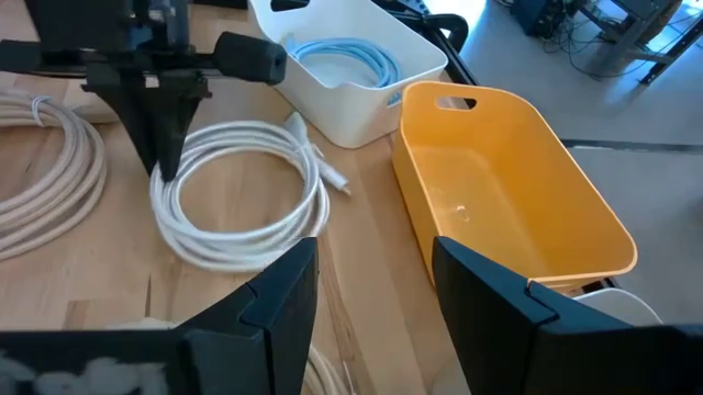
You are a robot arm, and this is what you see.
Operator: The orange bin located at (x=501, y=193) within 150 mm of the fingers' ends?
Robot: No.
Operator: Shift the hand to face the white bin located at (x=345, y=108): how much over and up or down?
Robot: About 16 mm to the left and 18 mm up.
Operator: What distance is the white bin located at (x=345, y=108) from the camera at?
Robot: 328 mm, roughly.
